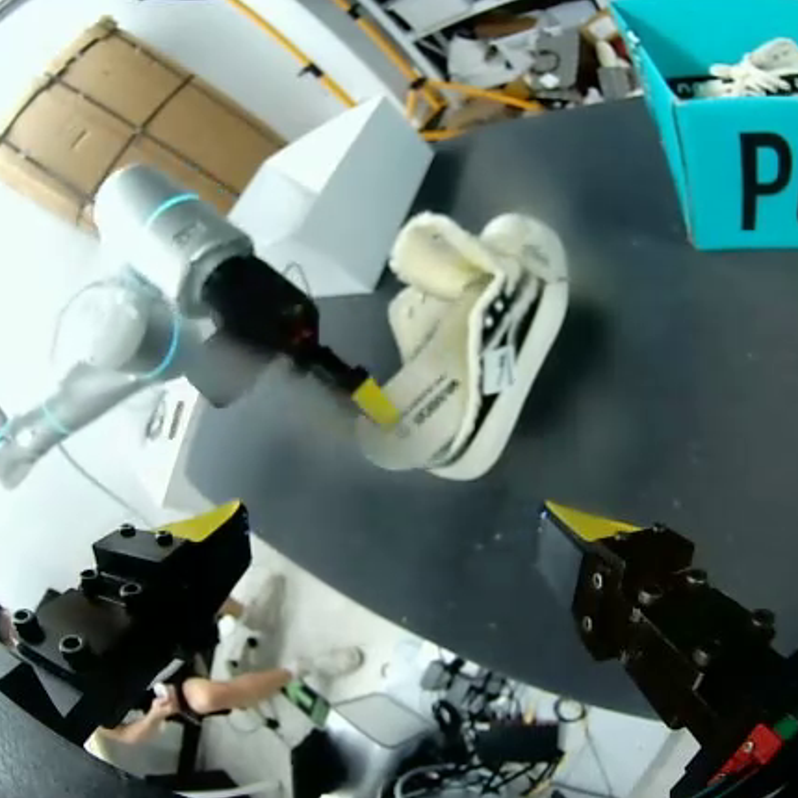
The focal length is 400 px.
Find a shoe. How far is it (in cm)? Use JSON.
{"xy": [472, 351], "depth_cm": 27.0}
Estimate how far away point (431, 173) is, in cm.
57.0
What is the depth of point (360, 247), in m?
0.505
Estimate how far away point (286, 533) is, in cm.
44.5
